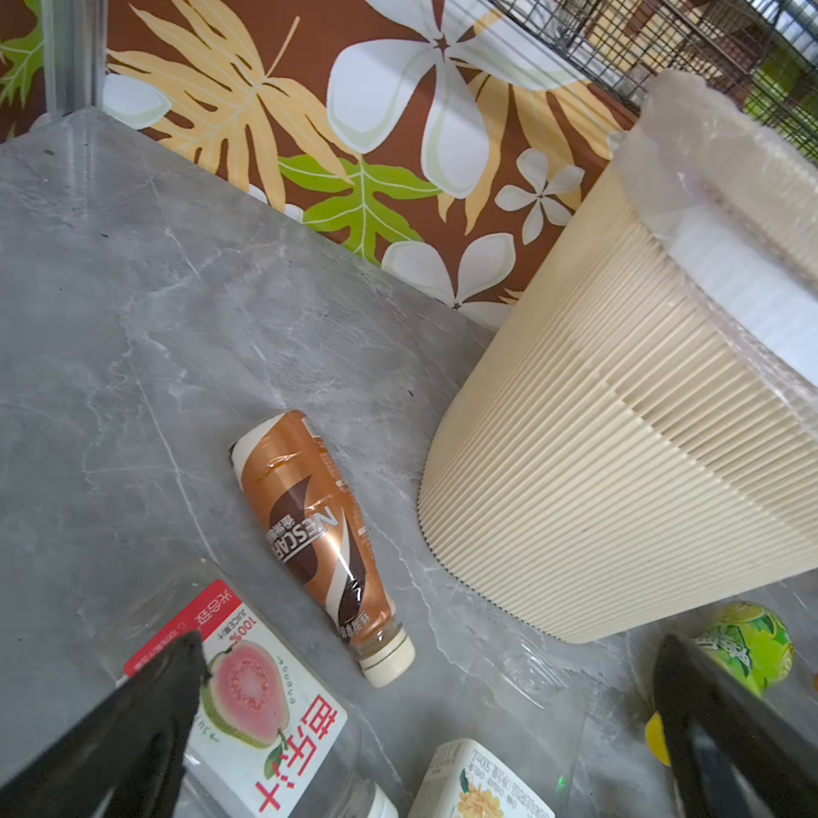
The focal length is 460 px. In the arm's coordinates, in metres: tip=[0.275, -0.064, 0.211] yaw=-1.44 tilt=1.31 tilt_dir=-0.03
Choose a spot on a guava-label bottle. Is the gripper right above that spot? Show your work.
Guava-label bottle: at (256, 709)
Spot straight below the gripper: (237, 781)
Offset right in the image ~ 0.001 m
Offset up in the image ~ 0.024 m
Image right, in the arm's axes = (cos(yaw), sin(yaw)) = (cos(-1.44), sin(-1.44)) = (0.130, -0.991)
Image up, in the arm's axes = (-sin(yaw), cos(yaw)) = (0.991, 0.130)
Move = offset right * image right + offset up * image up = 0.001 * (0.130, -0.991) + 0.024 * (0.991, 0.130) = (0.024, 0.002) m
New position = tip + move = (0.275, -0.064) + (0.024, 0.002) = (0.299, -0.062) m
Length of the move = sqrt(0.024**2 + 0.002**2) = 0.024 m
Lined up (within 0.02 m)? 0.024 >= 0.02, so no
